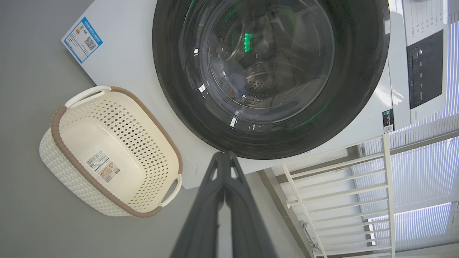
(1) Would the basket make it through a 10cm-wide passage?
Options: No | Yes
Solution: No
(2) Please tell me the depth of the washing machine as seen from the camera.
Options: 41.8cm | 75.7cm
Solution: 41.8cm
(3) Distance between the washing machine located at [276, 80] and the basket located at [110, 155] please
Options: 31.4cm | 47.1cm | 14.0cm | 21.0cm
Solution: 47.1cm
